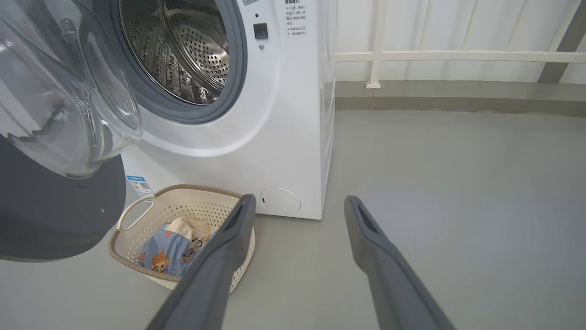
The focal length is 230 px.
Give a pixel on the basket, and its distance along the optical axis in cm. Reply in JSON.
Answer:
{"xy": [137, 215], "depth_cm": 52.2}

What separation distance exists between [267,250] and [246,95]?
0.363 meters

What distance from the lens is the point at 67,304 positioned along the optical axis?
48.0 centimetres

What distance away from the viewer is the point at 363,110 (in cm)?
112.4

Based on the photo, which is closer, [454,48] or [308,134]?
[308,134]

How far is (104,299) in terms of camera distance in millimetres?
484

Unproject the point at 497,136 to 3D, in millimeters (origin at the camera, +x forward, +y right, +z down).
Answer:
(840, 782, -101)

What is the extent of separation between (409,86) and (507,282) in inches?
37.39

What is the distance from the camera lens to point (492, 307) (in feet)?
1.306

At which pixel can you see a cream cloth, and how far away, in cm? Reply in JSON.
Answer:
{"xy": [189, 227], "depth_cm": 54.6}

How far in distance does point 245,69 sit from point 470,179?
0.710 meters

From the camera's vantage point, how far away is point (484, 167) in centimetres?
71.2

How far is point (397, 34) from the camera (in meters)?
1.010

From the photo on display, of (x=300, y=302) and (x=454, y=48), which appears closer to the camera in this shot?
(x=300, y=302)

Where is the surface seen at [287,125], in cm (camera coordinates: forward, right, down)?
(43.3, -0.9, -7.2)

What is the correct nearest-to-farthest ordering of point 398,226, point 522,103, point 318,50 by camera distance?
point 318,50, point 398,226, point 522,103

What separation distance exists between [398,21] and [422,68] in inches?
10.92

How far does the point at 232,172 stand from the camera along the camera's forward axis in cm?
54.5

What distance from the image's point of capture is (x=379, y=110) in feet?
3.645
